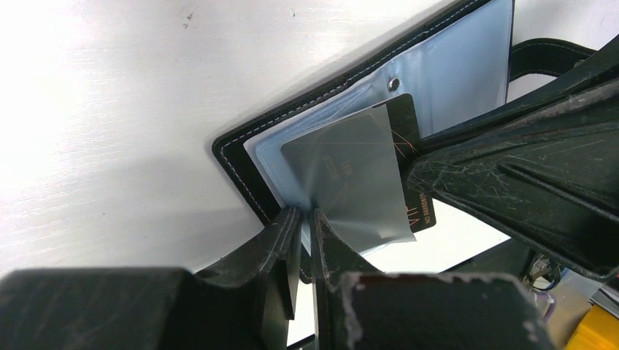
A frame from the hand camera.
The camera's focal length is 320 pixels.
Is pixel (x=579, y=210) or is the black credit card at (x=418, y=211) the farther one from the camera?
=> The black credit card at (x=418, y=211) is the more distant one.
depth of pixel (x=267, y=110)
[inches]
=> Its depth is about 4.9 inches.
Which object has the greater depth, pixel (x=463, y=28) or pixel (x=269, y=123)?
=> Pixel (x=463, y=28), by depth.
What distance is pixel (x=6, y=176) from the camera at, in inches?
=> I'd estimate 3.7 inches.
